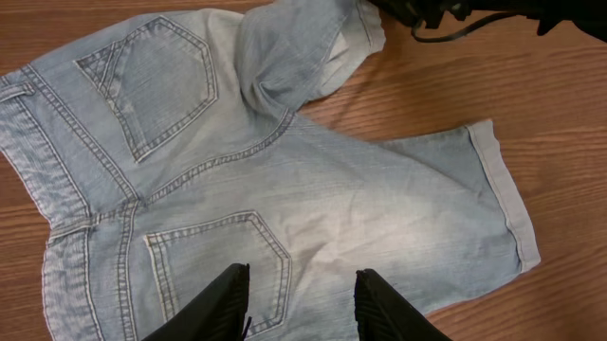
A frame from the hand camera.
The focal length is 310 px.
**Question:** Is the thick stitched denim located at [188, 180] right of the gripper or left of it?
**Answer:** left

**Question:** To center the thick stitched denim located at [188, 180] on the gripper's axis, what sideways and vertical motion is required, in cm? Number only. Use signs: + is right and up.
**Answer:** (-12.7, -8.5)

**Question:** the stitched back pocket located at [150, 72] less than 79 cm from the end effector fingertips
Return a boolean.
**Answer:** true

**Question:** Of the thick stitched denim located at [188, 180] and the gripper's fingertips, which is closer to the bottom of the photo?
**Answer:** the gripper's fingertips

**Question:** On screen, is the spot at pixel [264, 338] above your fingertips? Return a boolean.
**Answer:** false

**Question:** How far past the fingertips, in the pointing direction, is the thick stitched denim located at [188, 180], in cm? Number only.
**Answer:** 22.7

